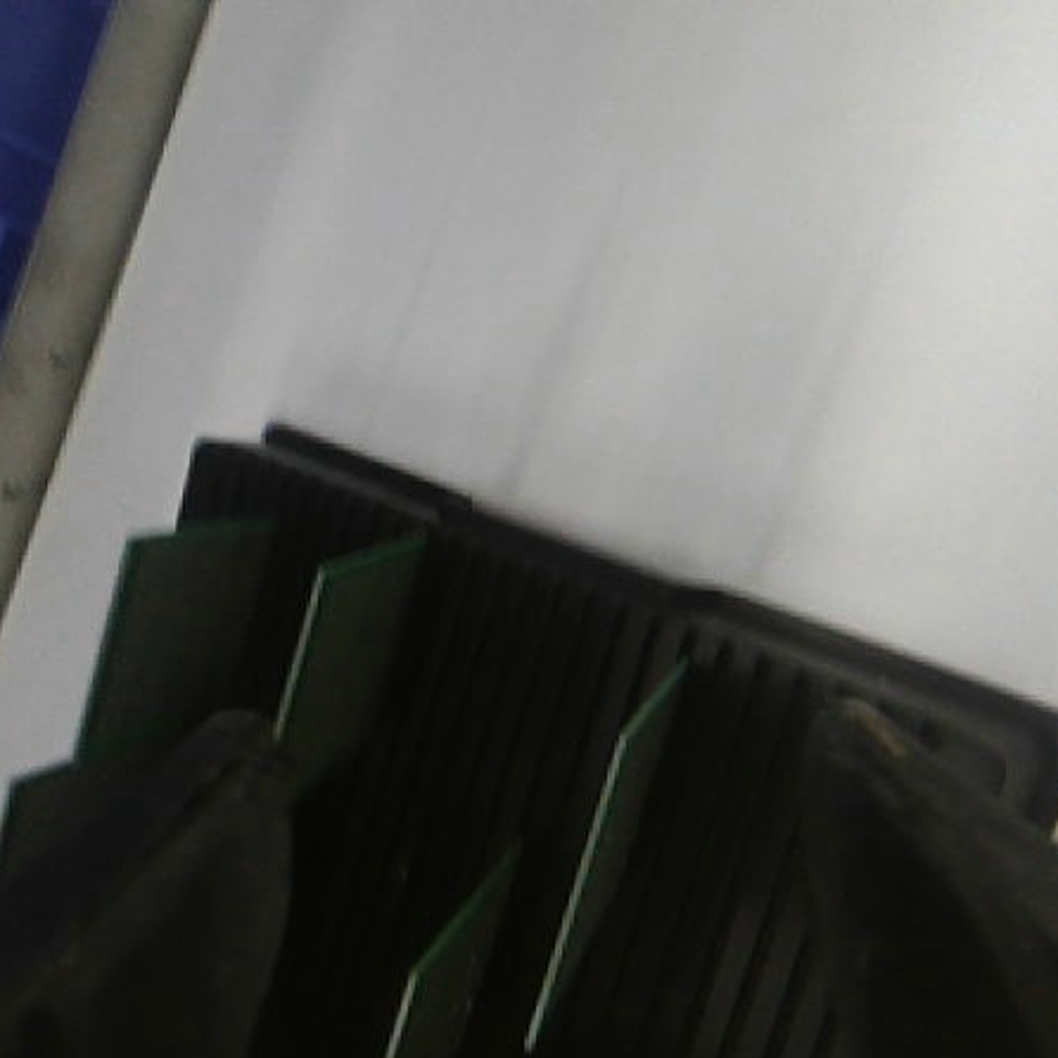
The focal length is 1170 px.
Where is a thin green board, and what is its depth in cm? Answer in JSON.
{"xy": [359, 598], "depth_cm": 26.6}
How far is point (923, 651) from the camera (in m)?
0.268
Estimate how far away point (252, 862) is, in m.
0.104
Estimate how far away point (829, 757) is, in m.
0.104
